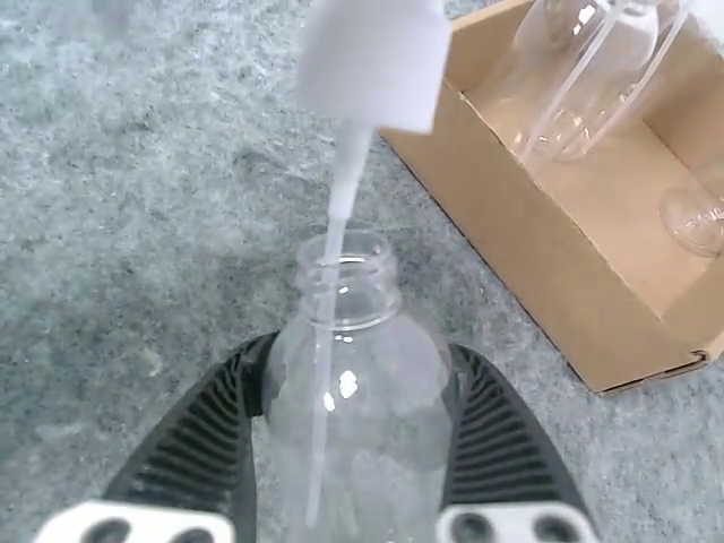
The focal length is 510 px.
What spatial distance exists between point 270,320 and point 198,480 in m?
0.102

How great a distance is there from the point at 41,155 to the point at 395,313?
0.161 metres

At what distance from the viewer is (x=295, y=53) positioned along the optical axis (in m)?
0.250

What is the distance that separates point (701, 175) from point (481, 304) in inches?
6.90

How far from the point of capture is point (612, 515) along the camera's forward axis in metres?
0.193

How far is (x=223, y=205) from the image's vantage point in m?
0.203

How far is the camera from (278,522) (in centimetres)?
15.6

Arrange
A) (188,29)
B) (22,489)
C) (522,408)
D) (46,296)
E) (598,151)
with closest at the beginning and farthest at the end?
(522,408), (22,489), (46,296), (188,29), (598,151)

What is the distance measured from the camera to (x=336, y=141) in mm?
231

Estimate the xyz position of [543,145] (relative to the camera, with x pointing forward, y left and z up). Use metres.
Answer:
(0.265, -0.089, 0.066)

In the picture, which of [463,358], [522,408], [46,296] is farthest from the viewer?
[46,296]

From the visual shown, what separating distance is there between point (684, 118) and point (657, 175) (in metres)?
0.035

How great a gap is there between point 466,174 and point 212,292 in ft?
0.363

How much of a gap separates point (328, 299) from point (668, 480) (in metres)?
0.176

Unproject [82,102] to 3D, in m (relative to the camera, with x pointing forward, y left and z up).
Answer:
(0.209, 0.119, 0.070)

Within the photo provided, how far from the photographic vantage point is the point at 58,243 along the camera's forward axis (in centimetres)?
18.2

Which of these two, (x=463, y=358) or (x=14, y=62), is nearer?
(x=463, y=358)

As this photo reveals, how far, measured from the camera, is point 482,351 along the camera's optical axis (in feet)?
0.672

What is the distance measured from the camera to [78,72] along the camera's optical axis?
215 millimetres

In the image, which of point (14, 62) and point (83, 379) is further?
point (14, 62)

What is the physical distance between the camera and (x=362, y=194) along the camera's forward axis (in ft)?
0.729

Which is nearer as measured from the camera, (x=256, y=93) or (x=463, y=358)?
(x=463, y=358)

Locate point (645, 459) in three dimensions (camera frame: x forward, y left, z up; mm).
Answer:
(206, -110, -75)
